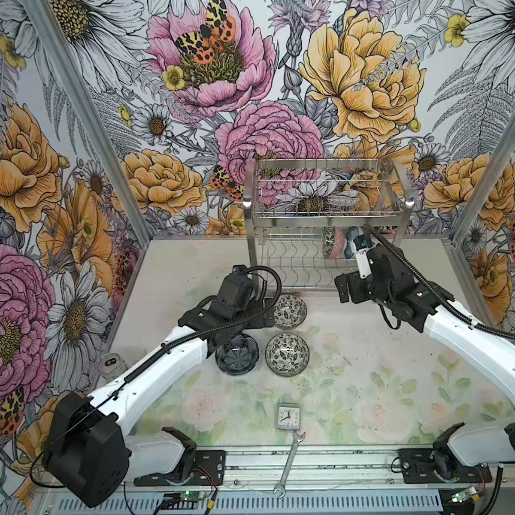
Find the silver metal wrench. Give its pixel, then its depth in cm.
(297, 439), 79.0 cm
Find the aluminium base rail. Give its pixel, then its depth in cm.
(243, 482), 74.3 cm
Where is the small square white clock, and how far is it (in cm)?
(289, 413), 81.4 cm
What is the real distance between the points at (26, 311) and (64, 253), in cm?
17.4
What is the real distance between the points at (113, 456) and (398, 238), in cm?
72.8
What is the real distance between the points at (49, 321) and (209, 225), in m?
0.608
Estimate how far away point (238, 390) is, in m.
0.869
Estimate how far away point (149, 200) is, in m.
1.132
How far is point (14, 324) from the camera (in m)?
0.663
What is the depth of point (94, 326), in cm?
93.7
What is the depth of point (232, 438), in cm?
79.8
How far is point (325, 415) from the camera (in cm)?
83.2
